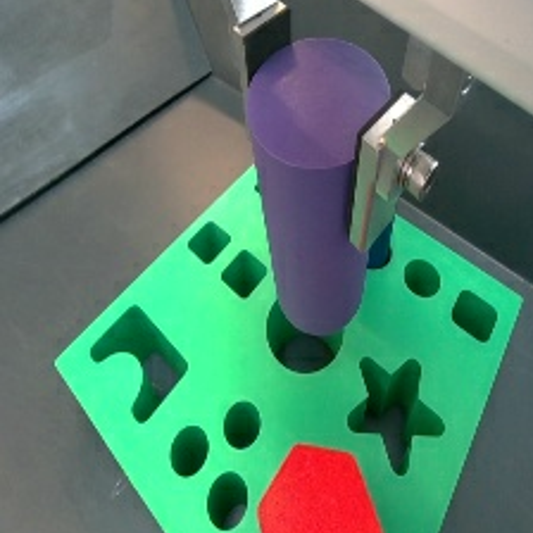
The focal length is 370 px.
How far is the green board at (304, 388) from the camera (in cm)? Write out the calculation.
Actual size ≈ 24.5 cm
Endpoints: (100, 314), (466, 448)
Size in the image = √((466 − 100)² + (448 − 314)²) = 390 px
Distance = focal length × actual size ÷ size in the image = 370 × 24.5 ÷ 390 = 23.2 cm
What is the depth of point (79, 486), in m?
0.249
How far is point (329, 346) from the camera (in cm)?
29.3
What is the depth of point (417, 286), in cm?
29.6
